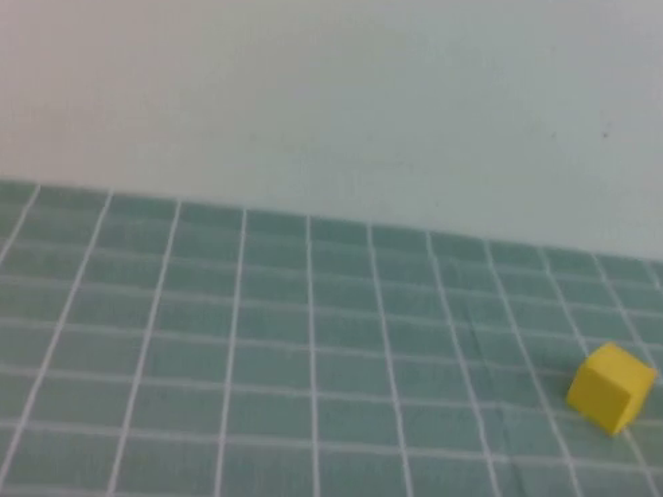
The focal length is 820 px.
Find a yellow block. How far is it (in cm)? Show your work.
Position in the image: (611, 387)
Opposite edges: (589, 419), (632, 354)
Apparent size = √((632 - 589)² + (419 - 354)²) = 78 px
Actual size ≈ 4.9 cm
Distance from the camera = focal length · actual size / apparent size = 820 · 4.9 / 78 = 51.5 cm
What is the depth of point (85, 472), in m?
0.387
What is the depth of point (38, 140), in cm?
59.1
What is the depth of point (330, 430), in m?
0.449
